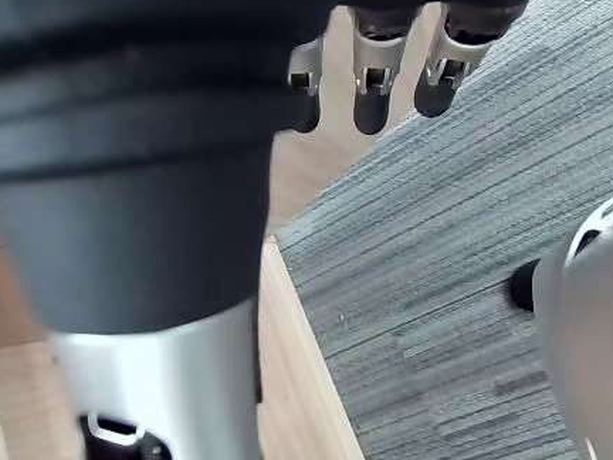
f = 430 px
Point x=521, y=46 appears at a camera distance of 543 mm.
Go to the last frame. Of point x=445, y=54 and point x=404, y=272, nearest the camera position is point x=445, y=54.
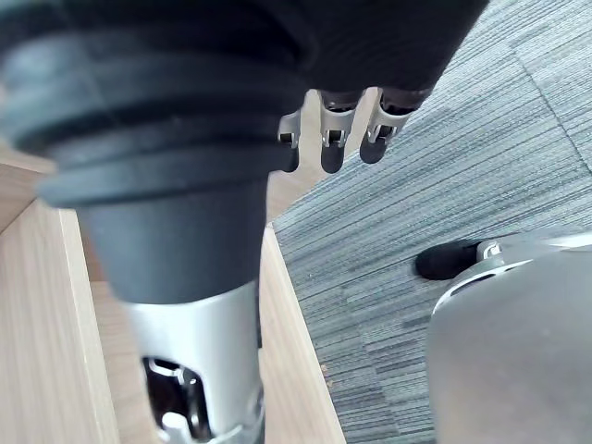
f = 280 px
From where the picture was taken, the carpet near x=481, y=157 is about 505 mm away.
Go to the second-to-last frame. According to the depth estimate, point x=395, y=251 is 616 mm from the camera.
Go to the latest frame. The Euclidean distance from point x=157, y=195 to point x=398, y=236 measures 579 mm.
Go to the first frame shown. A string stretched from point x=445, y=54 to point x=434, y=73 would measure 12 mm.
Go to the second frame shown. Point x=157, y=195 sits 51 mm from the camera.
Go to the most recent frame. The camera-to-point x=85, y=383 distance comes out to 253 mm.
